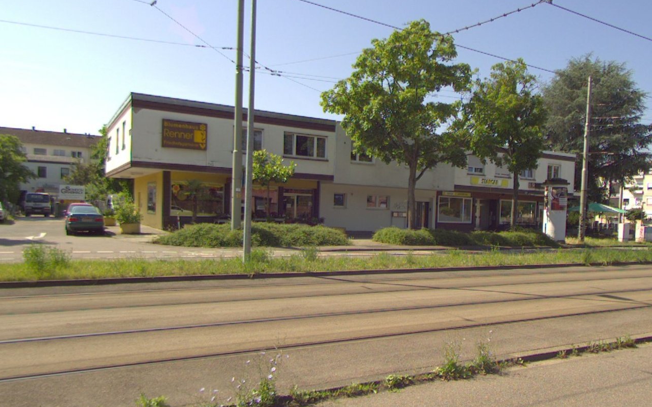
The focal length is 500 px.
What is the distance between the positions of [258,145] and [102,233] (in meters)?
9.81

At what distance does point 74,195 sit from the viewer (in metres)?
46.1

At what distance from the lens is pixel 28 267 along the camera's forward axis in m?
9.60

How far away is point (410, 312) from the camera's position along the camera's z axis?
25.4 ft

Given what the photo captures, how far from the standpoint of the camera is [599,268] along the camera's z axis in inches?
608

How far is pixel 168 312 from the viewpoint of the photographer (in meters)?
7.22

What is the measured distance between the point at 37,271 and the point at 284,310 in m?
5.04

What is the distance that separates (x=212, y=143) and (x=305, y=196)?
27.5 feet

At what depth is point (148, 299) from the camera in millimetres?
8264

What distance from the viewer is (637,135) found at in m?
51.7

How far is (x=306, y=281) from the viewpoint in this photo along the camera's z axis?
35.2 feet

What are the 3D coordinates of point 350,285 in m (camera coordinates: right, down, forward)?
(0.52, 1.64, 10.36)

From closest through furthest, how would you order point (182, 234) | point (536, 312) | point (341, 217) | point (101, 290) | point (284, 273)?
1. point (536, 312)
2. point (101, 290)
3. point (284, 273)
4. point (182, 234)
5. point (341, 217)

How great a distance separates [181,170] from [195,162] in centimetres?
204

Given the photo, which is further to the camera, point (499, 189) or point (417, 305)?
point (499, 189)

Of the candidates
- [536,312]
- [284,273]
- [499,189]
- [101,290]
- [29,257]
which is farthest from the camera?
[499,189]

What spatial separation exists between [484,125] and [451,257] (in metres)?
18.4

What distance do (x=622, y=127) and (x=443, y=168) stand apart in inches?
1046

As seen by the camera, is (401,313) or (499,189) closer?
(401,313)

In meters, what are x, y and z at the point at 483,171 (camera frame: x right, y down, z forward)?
(12.17, -2.41, 38.49)

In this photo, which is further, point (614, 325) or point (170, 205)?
point (170, 205)

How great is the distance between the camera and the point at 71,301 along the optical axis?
26.2ft

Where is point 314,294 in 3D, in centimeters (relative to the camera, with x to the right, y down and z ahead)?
(-20, 161, 917)
